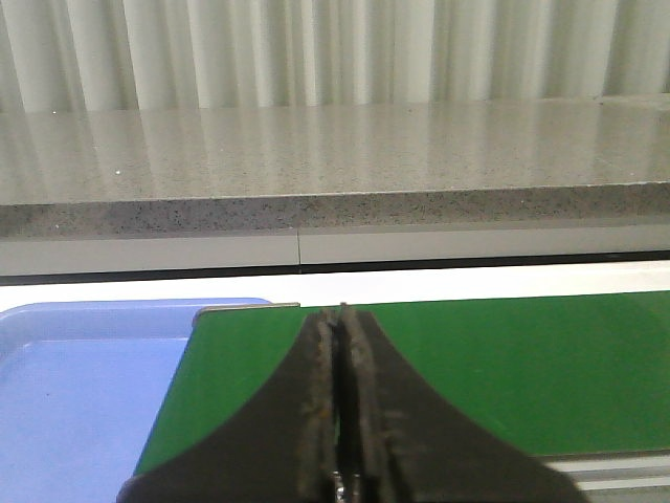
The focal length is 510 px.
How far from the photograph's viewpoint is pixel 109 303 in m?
0.466

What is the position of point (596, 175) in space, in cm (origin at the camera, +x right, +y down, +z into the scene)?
(28.5, -5.8, 56.7)

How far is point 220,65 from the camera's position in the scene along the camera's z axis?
3.345ft

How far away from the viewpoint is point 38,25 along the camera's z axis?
3.221 feet

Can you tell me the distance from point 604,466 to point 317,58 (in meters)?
0.911

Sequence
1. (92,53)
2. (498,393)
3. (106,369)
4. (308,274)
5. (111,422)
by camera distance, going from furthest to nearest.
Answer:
(92,53)
(308,274)
(106,369)
(111,422)
(498,393)

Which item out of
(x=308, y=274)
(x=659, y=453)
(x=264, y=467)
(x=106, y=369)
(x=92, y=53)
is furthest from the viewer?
(x=92, y=53)

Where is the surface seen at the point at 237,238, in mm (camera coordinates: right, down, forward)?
(-109, 11, 565)

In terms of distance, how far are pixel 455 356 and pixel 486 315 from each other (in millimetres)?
54

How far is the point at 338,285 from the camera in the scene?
54.4 cm

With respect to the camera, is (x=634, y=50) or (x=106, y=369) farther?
(x=634, y=50)

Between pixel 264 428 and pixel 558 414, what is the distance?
0.252 metres

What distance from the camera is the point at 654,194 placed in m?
0.552

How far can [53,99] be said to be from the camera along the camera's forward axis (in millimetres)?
1032

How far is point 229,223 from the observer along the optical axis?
54.9cm

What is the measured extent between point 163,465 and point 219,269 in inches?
20.99

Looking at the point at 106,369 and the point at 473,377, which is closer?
the point at 473,377

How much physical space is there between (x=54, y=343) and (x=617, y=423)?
1.439 ft

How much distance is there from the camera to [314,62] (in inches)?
40.01

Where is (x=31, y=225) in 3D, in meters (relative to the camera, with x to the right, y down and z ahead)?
(-0.319, -0.003, 0.544)

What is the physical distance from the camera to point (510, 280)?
20.97 inches

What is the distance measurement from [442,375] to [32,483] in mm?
263

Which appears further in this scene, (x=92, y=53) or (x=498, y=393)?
(x=92, y=53)
